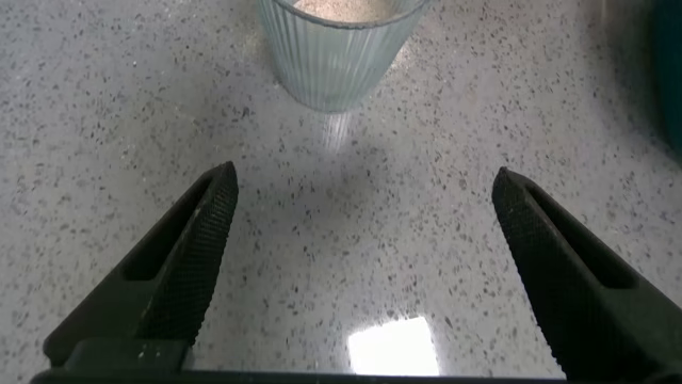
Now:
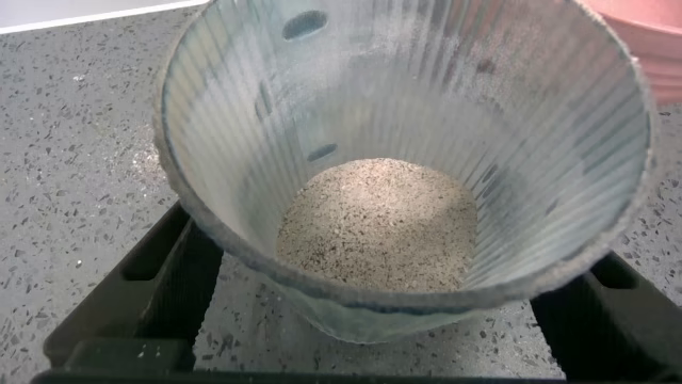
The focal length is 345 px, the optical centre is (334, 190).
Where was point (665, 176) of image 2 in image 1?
[536, 16]
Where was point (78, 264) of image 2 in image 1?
[134, 64]
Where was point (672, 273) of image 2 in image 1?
[516, 78]
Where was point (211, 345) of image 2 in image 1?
[236, 113]
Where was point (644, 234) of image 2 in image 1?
[509, 54]
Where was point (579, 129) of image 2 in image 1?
out of view
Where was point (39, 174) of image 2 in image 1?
out of view
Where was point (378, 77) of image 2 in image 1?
out of view
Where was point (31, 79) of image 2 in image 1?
out of view
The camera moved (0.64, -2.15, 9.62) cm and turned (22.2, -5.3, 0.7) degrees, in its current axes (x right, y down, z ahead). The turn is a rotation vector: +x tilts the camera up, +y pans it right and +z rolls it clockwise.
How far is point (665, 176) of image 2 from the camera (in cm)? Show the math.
Same point in image 1: (536, 16)
Lens distortion: small
With the camera's turn undone = (536, 16) rotated by (-22.2, 5.3, -0.7) degrees = (555, 155)
Parallax in x = 555 - 665 = -110 px
Pixels from centre = 555 - 334 = 221 px
Depth = (focal length × move right - pixels from centre × move ahead) / parallax = (345 × 0.64 - 221 × 9.62) / (-110) = (220.8 - 2126.02) / (-110) = -1905.22 / (-110) = 17.3 cm
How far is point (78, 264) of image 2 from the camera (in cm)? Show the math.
Same point in image 1: (134, 64)
Lens distortion: small
With the camera's turn undone = (134, 64) rotated by (-22.2, 5.3, -0.7) degrees = (184, 207)
Parallax in x = 184 - 78 = 106 px
Pixels from centre = 184 - 334 = -150 px
Depth = (focal length × move right - pixels from centre × move ahead) / parallax = (345 × 0.64 - (-150) × 9.62) / 106 = (220.8 - (-1443)) / 106 = 1663.8 / 106 = 15.7 cm
